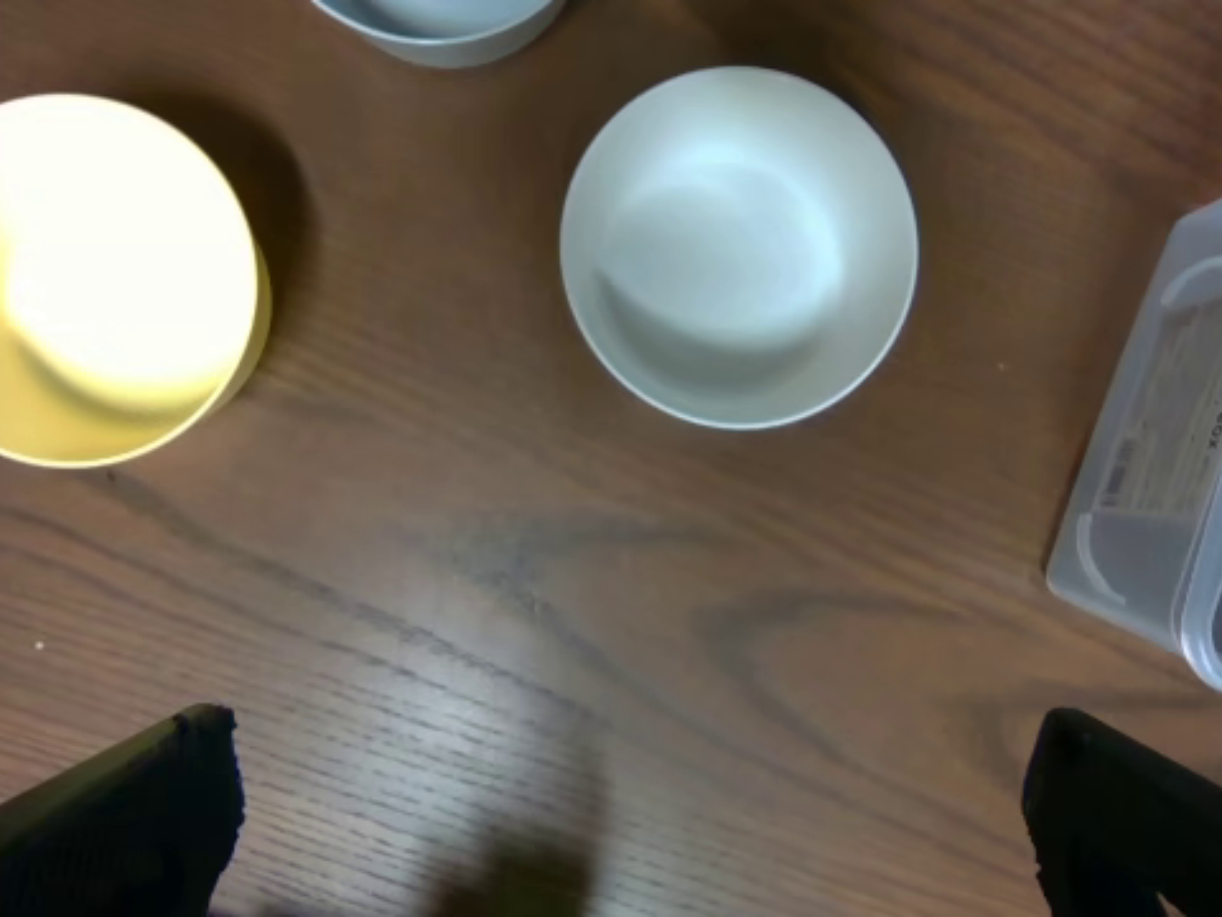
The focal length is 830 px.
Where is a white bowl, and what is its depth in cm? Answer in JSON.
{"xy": [737, 230], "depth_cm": 31.7}
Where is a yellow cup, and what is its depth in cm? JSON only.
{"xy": [70, 268], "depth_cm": 30.3}
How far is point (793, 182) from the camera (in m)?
0.309
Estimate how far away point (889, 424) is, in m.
0.324
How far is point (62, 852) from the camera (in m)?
0.068
